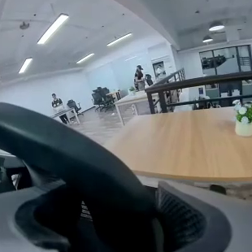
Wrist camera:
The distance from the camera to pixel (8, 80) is 11 feet.
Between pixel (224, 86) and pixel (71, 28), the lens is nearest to pixel (71, 28).
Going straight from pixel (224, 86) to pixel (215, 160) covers 29 feet.
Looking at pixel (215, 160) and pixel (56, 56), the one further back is pixel (56, 56).
